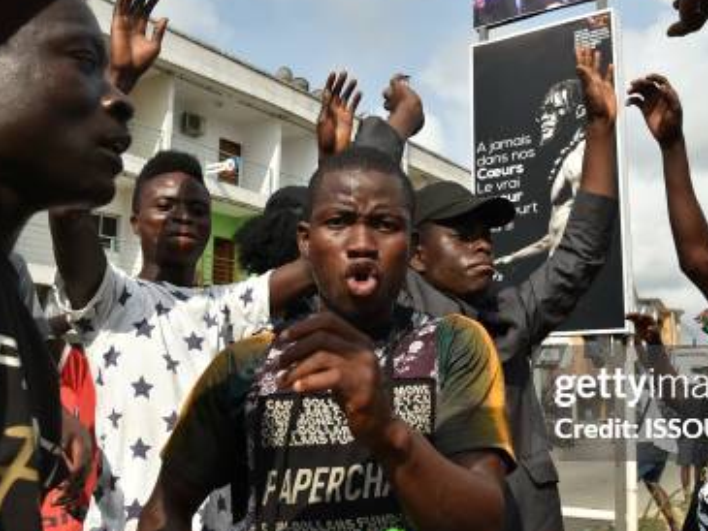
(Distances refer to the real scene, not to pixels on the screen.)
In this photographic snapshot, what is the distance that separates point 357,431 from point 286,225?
7.92ft

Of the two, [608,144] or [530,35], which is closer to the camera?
[608,144]

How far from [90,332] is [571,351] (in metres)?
4.25

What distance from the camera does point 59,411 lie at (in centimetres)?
128

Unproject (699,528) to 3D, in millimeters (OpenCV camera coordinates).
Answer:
(1287, 980, 2714)

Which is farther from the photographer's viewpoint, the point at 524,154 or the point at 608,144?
the point at 524,154

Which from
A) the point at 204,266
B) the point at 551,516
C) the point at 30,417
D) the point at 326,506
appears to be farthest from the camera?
the point at 204,266

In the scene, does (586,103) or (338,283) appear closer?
(338,283)

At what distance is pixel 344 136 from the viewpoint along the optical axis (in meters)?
3.07

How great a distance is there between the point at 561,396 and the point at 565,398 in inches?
1.3

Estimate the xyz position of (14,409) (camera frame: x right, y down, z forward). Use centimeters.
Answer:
(-44, 19, 104)

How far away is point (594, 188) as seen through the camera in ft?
8.94

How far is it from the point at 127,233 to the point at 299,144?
7670 millimetres

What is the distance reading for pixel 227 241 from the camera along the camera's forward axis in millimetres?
21730

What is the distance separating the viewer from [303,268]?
2.67 metres

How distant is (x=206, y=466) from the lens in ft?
5.36

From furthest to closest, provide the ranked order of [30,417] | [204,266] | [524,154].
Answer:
[204,266] > [524,154] > [30,417]

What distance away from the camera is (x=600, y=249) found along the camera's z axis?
269 cm

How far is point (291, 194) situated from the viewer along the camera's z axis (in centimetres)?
378

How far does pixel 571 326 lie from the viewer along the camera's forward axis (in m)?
5.14

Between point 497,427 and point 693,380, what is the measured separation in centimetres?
252

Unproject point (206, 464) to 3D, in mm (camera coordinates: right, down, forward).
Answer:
(-308, 420, 1634)

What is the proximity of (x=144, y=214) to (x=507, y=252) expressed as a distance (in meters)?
3.12
